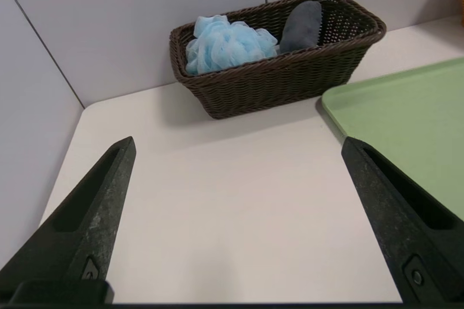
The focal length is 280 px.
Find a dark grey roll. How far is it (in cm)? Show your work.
Position in the image: (301, 25)
Edges: (285, 24), (319, 31)
Size in the image = sqrt((319 - 285)^2 + (31 - 24)^2) = 35 px
Physical size: about 5.6 cm
Depth = focal length * physical size / size in the image = 280 * 5.6 / 35 = 44.8 cm
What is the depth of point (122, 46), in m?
0.514
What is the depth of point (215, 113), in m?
0.438
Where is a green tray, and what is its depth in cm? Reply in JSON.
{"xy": [422, 116], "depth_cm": 36.5}
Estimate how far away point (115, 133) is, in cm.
48.9
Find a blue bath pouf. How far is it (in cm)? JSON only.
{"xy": [227, 42], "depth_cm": 38.8}
